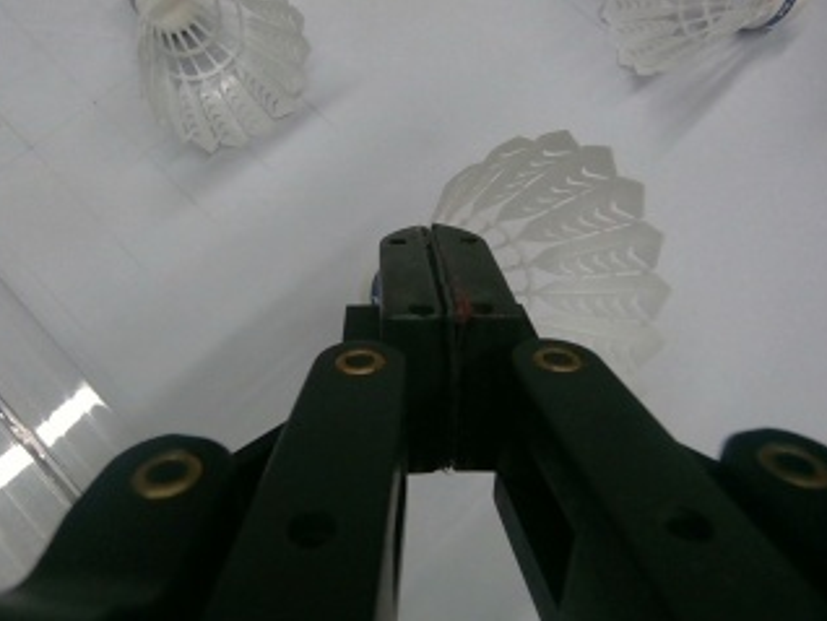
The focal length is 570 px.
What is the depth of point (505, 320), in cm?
9.1
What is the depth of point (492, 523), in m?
0.185
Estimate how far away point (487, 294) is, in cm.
9.8
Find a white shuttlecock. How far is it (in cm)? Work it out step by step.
Location: (224, 48)
Edge pixels: (141, 75), (302, 75)
Apparent size = 302 − 141 = 161 px
Physical size ≈ 6.1 cm
Depth = focal length × physical size ÷ apparent size = 570 × 6.1 ÷ 161 = 21.6 cm
